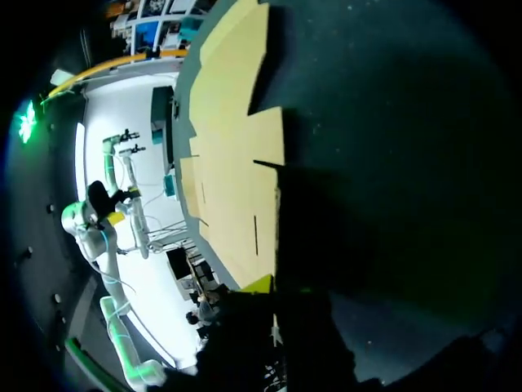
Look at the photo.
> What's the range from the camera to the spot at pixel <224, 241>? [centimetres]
25.0 cm
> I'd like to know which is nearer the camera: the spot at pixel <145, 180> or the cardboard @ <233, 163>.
the cardboard @ <233, 163>
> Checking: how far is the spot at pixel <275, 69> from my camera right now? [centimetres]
9.5 cm
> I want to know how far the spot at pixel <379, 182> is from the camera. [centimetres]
6.7 cm
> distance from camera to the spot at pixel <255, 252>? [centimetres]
16.9 cm
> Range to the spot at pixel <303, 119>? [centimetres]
9.1 cm
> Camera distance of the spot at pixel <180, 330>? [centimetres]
285.2 cm
